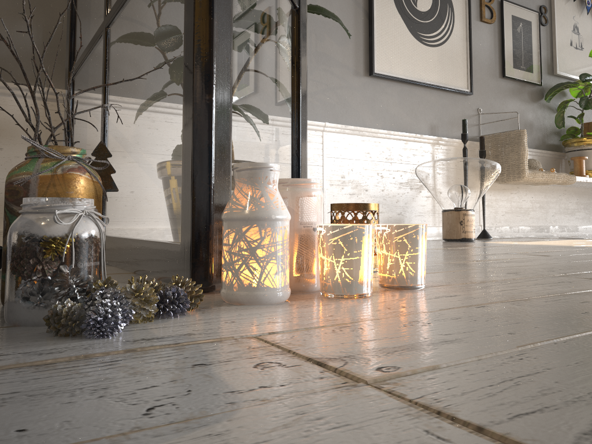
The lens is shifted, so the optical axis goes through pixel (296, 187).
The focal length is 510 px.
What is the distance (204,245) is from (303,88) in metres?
0.70

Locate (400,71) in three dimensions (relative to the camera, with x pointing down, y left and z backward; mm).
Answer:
(-644, -581, -2850)

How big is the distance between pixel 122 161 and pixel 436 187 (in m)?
1.83

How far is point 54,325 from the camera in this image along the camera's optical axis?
453mm

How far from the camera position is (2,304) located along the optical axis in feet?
2.00

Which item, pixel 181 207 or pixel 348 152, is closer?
pixel 181 207

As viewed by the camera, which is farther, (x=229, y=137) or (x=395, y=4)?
(x=395, y=4)

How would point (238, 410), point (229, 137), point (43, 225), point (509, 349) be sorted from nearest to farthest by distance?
1. point (238, 410)
2. point (509, 349)
3. point (43, 225)
4. point (229, 137)

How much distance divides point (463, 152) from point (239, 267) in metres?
2.54

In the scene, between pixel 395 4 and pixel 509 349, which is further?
pixel 395 4

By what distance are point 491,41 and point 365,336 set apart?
10.8ft

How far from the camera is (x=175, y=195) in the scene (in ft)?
2.82

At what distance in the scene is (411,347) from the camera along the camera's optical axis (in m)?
0.42

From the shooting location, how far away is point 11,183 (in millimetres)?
615

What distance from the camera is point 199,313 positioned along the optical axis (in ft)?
1.86

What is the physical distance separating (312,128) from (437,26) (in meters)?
1.13

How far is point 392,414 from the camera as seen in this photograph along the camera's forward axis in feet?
0.90

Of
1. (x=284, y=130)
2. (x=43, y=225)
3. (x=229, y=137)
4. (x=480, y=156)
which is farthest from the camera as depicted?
(x=480, y=156)

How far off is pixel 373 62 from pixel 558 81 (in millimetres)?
1805

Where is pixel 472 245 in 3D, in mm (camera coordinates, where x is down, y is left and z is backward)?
(253, -767, -2221)

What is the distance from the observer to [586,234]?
3.75 m

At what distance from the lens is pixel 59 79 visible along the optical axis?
75.9 inches

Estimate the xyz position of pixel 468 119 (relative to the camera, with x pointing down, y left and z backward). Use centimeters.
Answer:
(-42, -107, -317)
